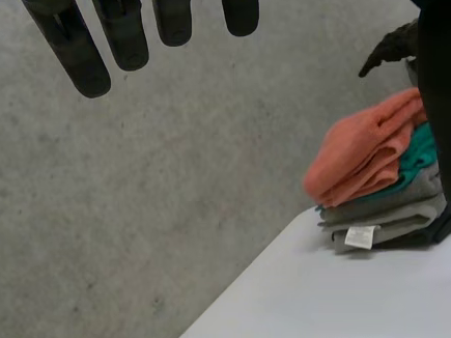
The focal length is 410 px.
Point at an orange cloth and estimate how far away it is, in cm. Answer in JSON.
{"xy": [357, 163], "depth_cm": 56.9}
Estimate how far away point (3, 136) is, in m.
0.598
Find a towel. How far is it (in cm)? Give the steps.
Location: (395, 223)
Edge pixels: (383, 213), (389, 238)
Size in pixels = √((389 − 383)² + (238 − 213)²) = 26 px
Real size ≈ 3.7 cm
Distance = focal length × real size / size in pixels = 410 × 3.7 / 26 = 58.3 cm
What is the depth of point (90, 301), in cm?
62.9
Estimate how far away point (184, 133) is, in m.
0.821
